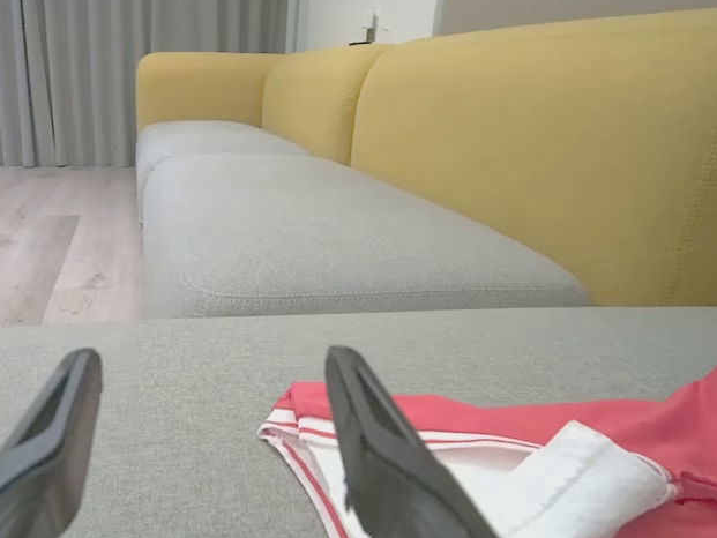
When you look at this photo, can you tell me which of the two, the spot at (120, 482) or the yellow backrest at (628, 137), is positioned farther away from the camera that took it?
The yellow backrest at (628, 137)
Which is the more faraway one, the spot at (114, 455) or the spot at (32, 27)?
The spot at (32, 27)
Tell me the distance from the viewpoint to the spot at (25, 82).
315.6 centimeters
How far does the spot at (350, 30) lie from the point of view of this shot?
264.4 centimeters
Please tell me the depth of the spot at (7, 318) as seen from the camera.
121.1 centimeters
